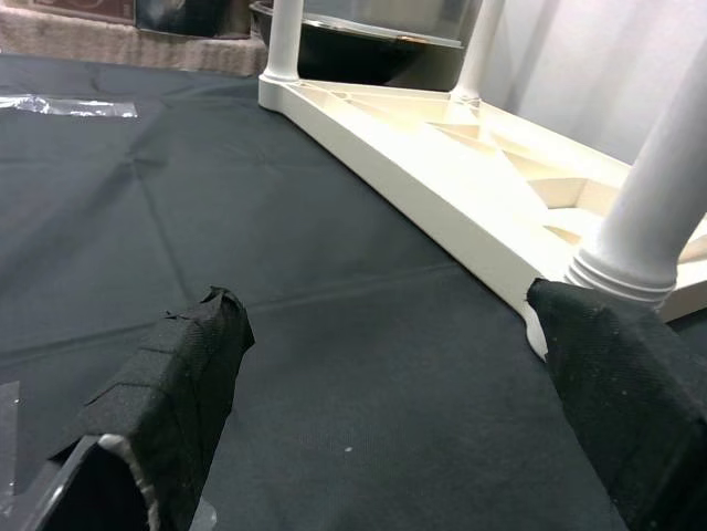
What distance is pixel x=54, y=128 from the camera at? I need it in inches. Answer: I'd estimate 15.1in.
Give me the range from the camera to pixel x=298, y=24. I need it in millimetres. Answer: It's 536mm away.
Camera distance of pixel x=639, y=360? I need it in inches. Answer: It's about 2.7in away.
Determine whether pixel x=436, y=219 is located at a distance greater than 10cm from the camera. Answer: Yes.
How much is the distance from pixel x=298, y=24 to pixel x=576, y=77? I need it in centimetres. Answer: My estimate is 47.8cm.
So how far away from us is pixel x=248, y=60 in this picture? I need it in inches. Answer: That's 41.6in.
